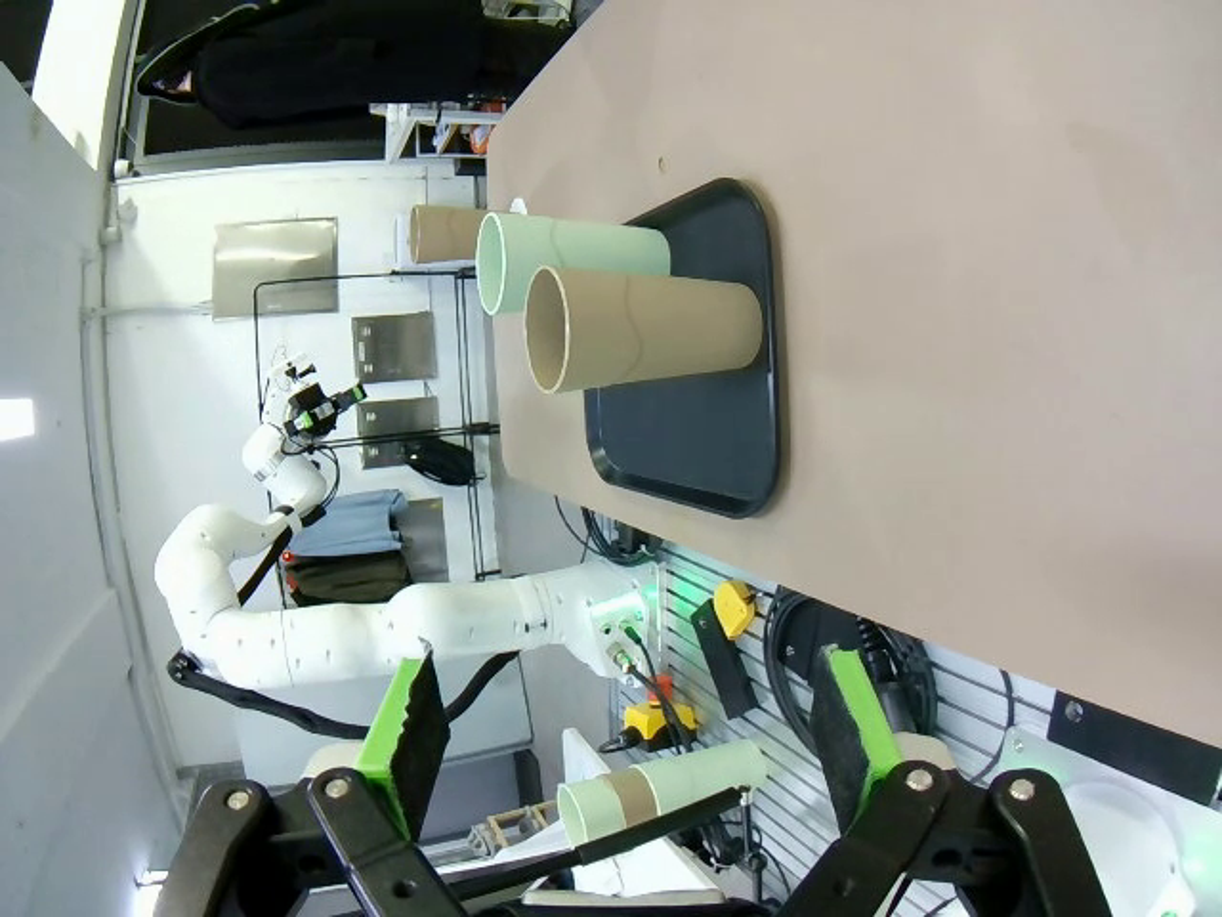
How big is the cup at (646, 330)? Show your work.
True span: about 17.2 cm
Endpoints: (526, 330), (762, 330)
Span in pixels = 762 - 526 = 236 px
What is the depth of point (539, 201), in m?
0.882
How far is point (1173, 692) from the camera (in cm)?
23.4
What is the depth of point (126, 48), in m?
2.936
